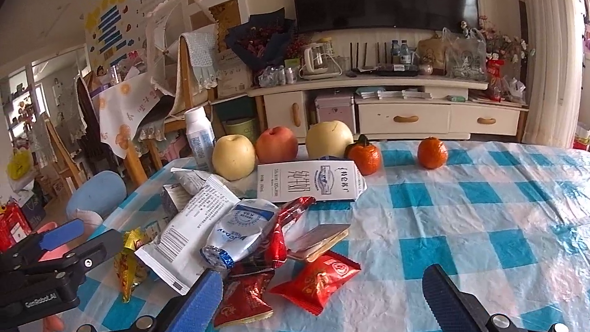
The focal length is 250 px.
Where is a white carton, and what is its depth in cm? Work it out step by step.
Pixel: (330, 180)
Endpoints: (257, 182), (364, 179)
Span in pixels = sqrt((364 - 257)^2 + (182 - 179)^2) = 107 px
Real span: about 14.2 cm
Depth = focal length * real span / span in pixels = 250 * 14.2 / 107 = 33.2 cm
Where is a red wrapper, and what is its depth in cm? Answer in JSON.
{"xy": [321, 277], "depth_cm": 20.9}
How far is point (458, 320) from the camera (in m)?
0.071
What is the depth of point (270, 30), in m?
1.267
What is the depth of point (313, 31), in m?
1.335
